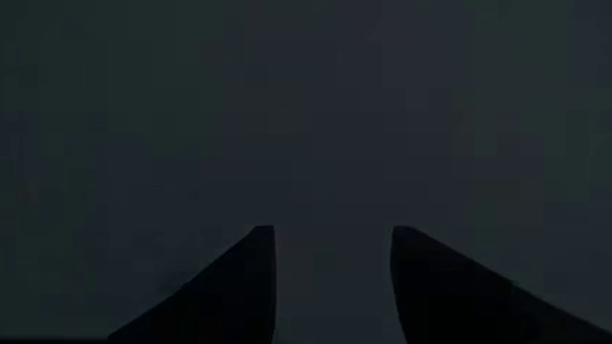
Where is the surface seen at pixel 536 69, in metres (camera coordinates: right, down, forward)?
(0.087, -0.039, 0.178)

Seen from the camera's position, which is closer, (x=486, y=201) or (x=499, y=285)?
(x=499, y=285)

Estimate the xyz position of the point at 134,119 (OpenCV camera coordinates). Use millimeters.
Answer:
(-61, -18, 163)

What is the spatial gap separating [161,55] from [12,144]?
0.06m

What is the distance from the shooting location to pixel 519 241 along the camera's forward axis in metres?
0.18

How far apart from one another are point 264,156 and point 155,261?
5.3 centimetres

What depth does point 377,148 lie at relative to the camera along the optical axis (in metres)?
0.17

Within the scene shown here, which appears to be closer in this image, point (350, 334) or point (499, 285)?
point (499, 285)

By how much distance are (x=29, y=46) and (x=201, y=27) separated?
6.0 cm

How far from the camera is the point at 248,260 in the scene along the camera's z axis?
0.09 metres

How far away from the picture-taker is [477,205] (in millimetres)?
175

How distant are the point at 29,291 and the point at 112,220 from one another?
0.04 meters

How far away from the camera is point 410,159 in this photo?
17.2 centimetres

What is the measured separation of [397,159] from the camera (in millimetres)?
172

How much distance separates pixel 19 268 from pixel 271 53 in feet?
0.38

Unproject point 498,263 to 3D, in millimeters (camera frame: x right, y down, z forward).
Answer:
(71, 34, 176)

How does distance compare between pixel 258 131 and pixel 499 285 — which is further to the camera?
pixel 258 131

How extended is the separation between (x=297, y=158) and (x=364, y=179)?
0.03m

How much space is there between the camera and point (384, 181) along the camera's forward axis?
171 millimetres

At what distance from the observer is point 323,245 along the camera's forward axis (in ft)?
0.55

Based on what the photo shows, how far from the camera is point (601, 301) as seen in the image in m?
0.18
